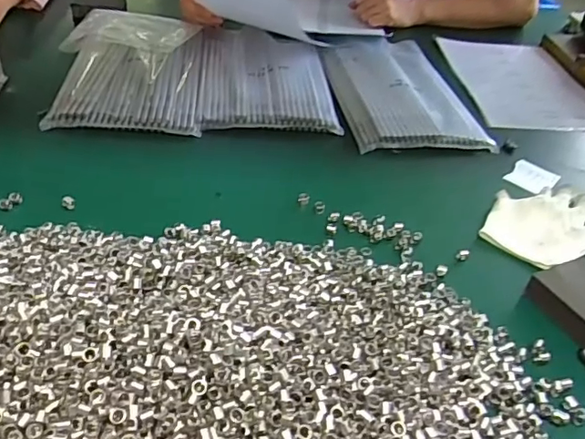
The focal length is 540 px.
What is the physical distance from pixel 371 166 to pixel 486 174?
0.466 ft

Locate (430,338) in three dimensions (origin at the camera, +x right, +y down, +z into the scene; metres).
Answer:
(0.111, 0.096, 0.437)

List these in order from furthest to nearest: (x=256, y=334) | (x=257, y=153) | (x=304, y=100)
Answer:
(x=304, y=100), (x=257, y=153), (x=256, y=334)

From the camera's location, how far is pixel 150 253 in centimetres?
48.5

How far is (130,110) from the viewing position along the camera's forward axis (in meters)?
0.678

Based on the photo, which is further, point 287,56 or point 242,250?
point 287,56

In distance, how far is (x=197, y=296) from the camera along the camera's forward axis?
1.479 ft

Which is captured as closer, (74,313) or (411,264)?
(74,313)

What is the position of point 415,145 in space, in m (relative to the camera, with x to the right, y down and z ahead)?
(0.159, -0.097, 0.706)

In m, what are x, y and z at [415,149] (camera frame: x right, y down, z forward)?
(0.162, -0.092, 0.713)

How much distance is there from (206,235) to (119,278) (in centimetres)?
9.7

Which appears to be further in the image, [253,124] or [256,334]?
[253,124]

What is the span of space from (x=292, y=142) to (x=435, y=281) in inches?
10.80

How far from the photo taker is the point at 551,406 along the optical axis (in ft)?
1.351

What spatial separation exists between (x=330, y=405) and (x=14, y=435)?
0.207 m

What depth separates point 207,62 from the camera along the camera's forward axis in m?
0.822

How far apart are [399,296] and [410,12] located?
28.98 inches

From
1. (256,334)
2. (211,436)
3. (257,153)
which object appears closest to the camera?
(211,436)

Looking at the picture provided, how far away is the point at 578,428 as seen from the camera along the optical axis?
40.7cm

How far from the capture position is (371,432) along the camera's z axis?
370 millimetres

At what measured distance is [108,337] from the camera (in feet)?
1.311

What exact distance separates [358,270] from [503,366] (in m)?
0.145

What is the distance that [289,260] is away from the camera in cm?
50.8
